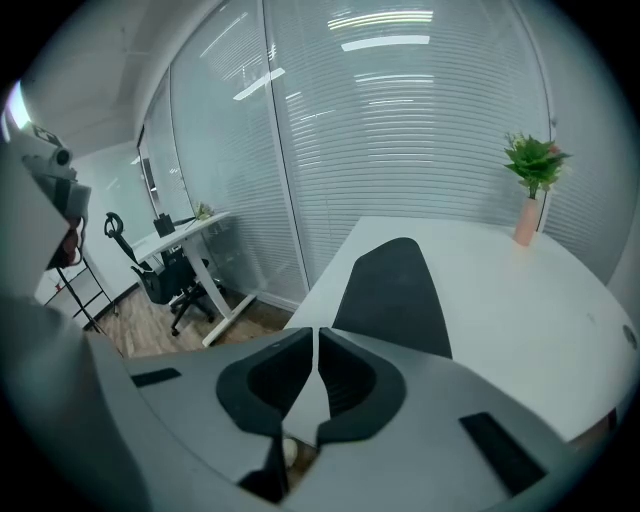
[request] How far does the camera sit from the spot at (385, 182)?
a) 50.7 cm
b) 31.0 cm
c) 18.9 cm
d) 11.5 cm
[reply] a
[request] Along the viewing direction, how far away is the spot at (273, 289)?
a) 38.2 cm
b) 22.0 cm
c) 116.0 cm
d) 66.6 cm
[reply] c
[request] Please report the distance between the lens and the spot at (274, 316).
a) 115.3 cm
b) 226.7 cm
c) 445.8 cm
[reply] a
[request] Distance, the spot at (274, 316) to the spot at (325, 201)?
a) 167.3 cm
b) 58.1 cm
c) 98.6 cm
[reply] c
[request] If I'm looking through this camera, how far away is the spot at (325, 201)?
a) 146.4 cm
b) 64.6 cm
c) 97.2 cm
[reply] b
